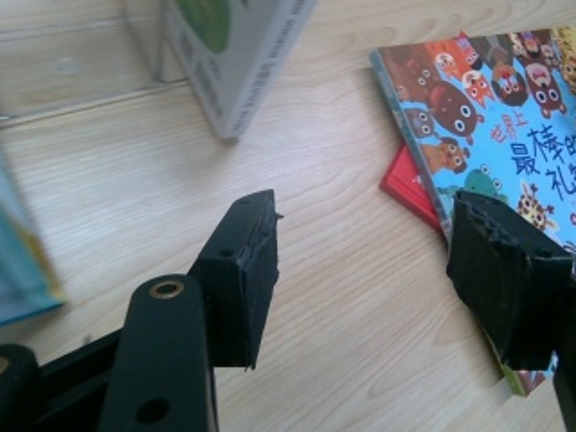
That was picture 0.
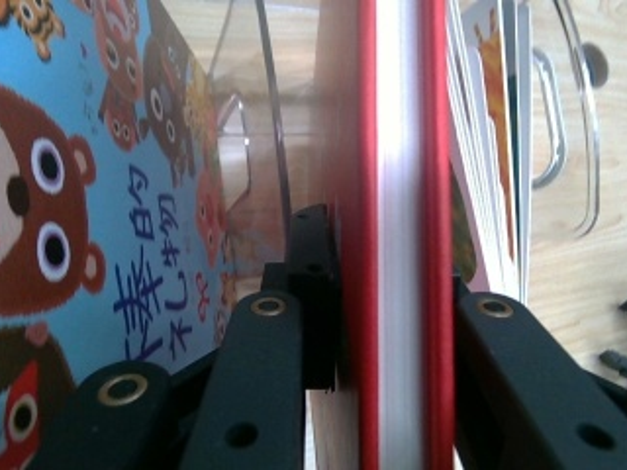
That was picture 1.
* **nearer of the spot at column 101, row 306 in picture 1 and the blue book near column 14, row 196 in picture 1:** The blue book near column 14, row 196 in picture 1
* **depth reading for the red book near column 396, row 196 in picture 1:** 6.4cm
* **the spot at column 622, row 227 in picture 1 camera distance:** 44.2cm
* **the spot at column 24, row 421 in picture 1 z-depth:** 7.5cm
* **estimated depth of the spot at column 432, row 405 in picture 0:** 24.0cm
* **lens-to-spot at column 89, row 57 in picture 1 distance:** 11.5cm
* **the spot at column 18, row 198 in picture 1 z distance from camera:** 8.0cm
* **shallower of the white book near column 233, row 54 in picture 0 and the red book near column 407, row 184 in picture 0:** The white book
